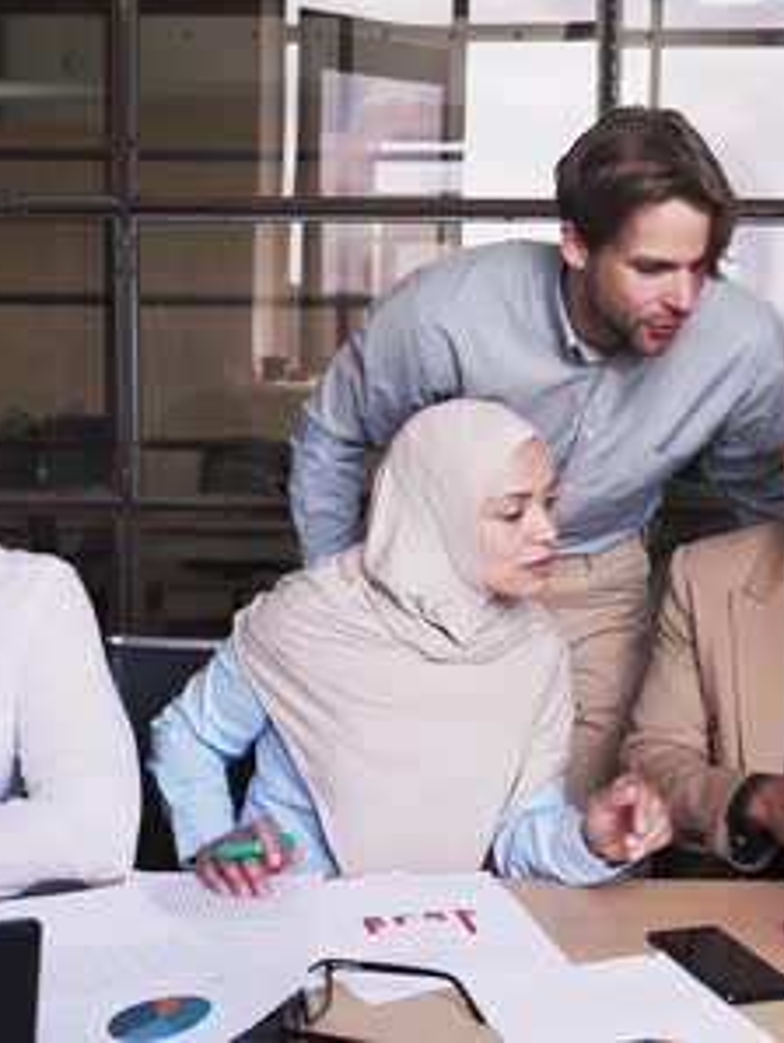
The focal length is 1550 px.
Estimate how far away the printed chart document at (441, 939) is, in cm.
138.9
